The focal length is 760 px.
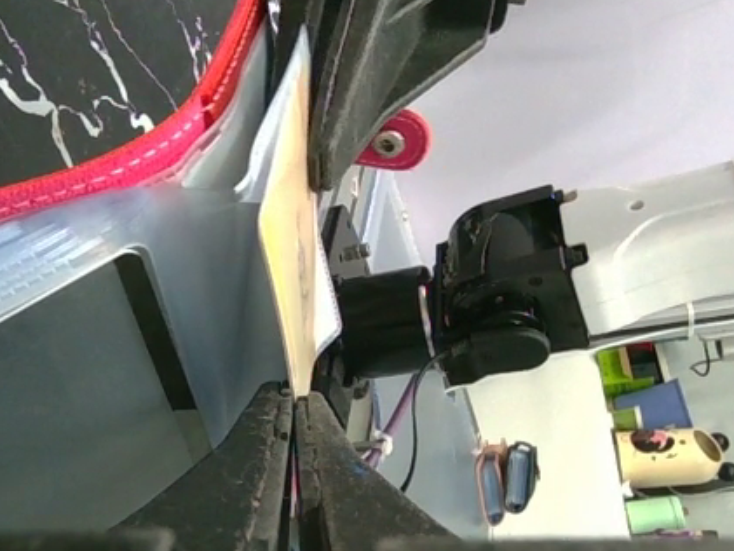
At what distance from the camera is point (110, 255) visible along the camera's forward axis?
10.7 centimetres

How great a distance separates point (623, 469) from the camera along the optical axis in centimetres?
283.5

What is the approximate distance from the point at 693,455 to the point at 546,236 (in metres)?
2.75

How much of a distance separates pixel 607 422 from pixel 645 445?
170 millimetres

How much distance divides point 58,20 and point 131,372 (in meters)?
0.18

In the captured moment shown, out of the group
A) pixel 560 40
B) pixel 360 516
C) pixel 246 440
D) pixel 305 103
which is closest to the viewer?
pixel 360 516

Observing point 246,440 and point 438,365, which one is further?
point 438,365

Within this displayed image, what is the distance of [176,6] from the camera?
34.1cm

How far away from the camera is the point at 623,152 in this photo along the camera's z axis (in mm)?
690

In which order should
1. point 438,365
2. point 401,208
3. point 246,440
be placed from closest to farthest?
point 246,440, point 438,365, point 401,208

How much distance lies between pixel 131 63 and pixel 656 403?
308.5cm

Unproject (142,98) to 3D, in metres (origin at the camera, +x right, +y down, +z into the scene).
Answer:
(-0.089, -0.070, 0.294)

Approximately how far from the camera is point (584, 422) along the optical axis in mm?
2876

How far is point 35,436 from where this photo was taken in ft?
0.37

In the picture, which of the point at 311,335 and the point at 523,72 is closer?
the point at 311,335

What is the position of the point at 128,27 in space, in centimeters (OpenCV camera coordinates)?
(-9.4, -9.8, 29.4)

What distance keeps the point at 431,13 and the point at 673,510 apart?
288.7 centimetres

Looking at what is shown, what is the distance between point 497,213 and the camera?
42.3 cm

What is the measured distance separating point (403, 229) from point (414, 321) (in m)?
0.31

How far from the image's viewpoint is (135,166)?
0.365 feet

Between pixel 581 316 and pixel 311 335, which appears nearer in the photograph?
pixel 311 335

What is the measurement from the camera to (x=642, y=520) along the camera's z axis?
106.34 inches

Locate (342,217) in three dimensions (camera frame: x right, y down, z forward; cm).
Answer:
(-1.8, -4.0, 52.0)
